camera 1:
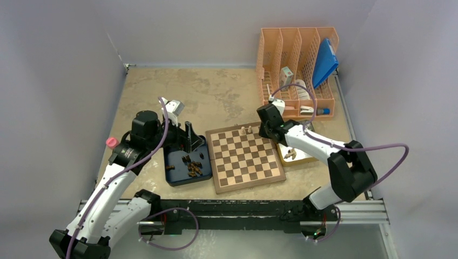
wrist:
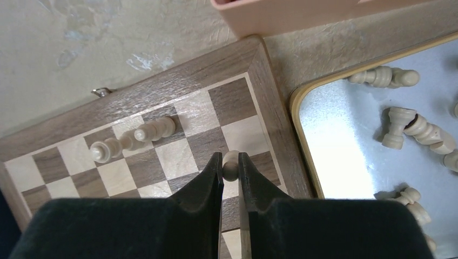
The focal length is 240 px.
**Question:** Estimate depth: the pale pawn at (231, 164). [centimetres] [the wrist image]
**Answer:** Around 12.9cm.

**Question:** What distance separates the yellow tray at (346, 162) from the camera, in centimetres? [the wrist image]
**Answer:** 19.8cm from the camera.

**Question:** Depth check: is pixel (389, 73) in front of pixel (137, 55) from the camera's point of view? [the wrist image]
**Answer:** yes

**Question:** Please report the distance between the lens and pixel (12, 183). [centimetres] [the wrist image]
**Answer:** Close to 22.9cm.

